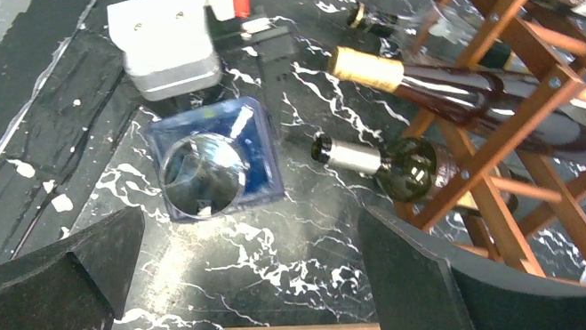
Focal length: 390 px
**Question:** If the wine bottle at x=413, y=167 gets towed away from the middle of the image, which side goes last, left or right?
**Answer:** left

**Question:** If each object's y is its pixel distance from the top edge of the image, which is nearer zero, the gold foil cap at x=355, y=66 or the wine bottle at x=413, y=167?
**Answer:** the gold foil cap

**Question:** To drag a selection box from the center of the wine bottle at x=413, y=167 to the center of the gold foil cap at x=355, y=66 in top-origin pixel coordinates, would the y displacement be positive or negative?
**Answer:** negative

